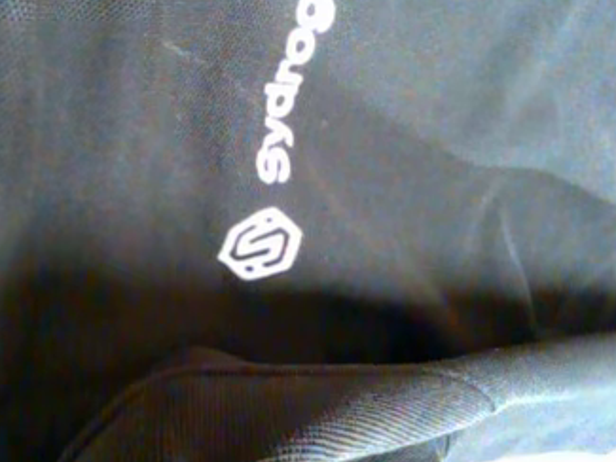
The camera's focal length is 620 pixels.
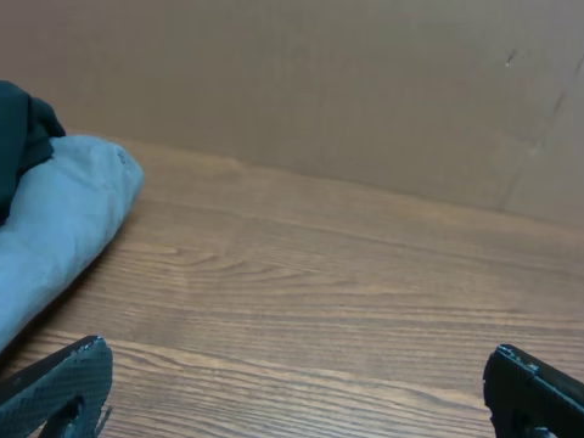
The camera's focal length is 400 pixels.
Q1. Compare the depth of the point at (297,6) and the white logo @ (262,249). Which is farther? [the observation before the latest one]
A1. The white logo @ (262,249), it's more distant.

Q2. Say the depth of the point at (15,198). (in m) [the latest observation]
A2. It's 0.279 m away.

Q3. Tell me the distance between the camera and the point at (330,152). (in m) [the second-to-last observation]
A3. 0.177 m, roughly.

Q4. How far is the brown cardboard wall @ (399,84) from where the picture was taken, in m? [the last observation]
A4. Roughly 0.547 m.

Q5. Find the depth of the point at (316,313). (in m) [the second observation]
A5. Depth: 0.356 m.

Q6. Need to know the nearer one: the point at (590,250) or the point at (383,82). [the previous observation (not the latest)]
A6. The point at (383,82), by the look of it.

